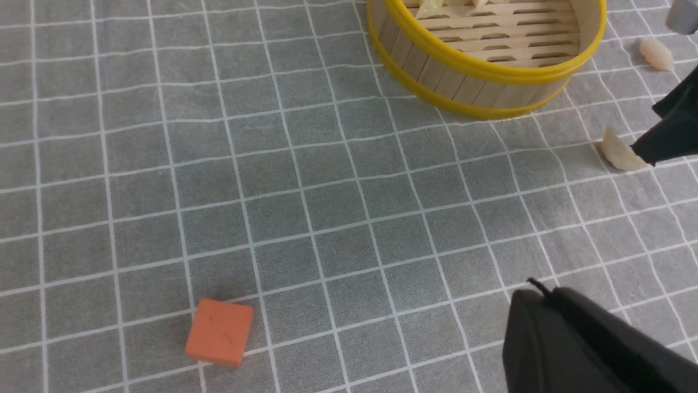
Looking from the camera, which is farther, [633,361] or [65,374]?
[65,374]

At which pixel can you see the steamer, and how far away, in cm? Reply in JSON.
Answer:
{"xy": [480, 70], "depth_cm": 41.1}

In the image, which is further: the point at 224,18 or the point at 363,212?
the point at 224,18

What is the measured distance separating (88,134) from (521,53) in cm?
39.3

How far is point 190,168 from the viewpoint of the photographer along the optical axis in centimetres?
39.8

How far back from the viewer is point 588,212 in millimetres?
458

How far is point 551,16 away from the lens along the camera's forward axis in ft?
1.638

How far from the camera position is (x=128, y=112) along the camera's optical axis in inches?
16.14

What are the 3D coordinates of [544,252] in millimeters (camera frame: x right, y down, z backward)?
(167, 44, -431)

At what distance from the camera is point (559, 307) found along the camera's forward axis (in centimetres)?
10.5

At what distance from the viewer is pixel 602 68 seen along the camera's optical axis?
540 mm

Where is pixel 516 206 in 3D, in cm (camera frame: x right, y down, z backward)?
(14.7, 0.4, -44.5)

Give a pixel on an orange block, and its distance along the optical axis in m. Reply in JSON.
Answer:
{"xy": [219, 331], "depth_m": 0.317}

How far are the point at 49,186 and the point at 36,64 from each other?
0.118 metres

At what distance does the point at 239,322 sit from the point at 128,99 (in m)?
0.220

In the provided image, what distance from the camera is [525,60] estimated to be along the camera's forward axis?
1.550 ft

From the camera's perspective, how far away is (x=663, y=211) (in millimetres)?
475

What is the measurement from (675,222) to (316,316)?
35.8 centimetres

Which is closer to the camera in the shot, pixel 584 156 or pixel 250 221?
pixel 250 221
